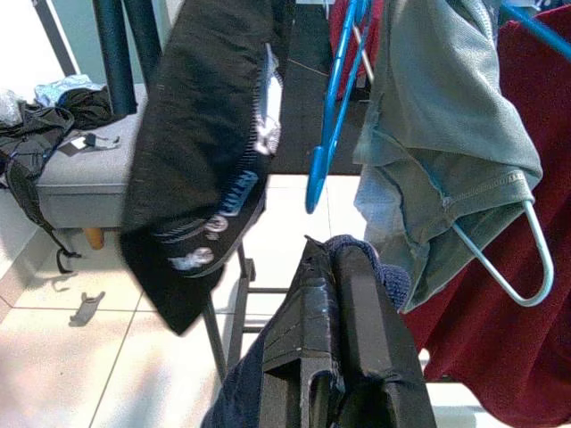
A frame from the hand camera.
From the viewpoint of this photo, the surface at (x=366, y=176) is 36.4 centimeters away.
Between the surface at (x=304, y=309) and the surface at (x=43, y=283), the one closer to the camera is the surface at (x=304, y=309).
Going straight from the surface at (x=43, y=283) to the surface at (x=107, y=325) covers 24.6 centimeters.
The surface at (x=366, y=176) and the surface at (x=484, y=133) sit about 14.5 centimeters from each other.
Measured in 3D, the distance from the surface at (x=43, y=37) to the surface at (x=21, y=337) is 88.6 centimeters.
